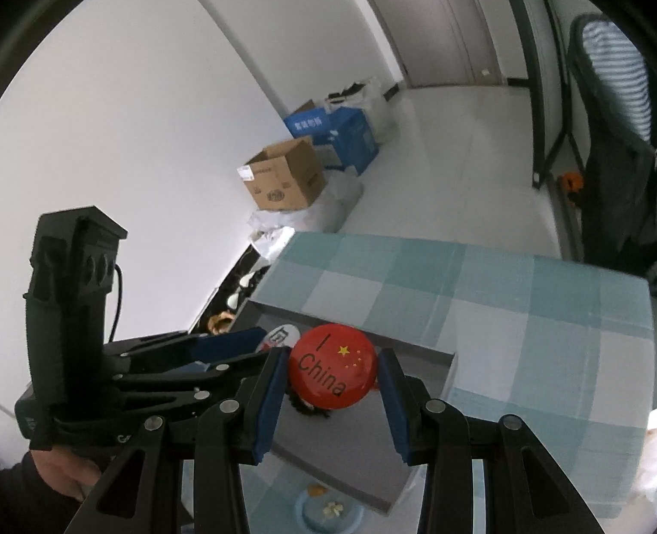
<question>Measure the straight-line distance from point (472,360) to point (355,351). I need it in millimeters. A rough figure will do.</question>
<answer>116</answer>
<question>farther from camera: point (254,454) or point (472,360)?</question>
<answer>point (472,360)</answer>
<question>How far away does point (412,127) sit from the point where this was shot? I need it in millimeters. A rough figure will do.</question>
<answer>1346</answer>
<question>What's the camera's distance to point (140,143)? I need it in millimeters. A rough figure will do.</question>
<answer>678</answer>
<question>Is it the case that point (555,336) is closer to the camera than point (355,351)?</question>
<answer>nope</answer>
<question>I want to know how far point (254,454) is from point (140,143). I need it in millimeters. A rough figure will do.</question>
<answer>1012</answer>
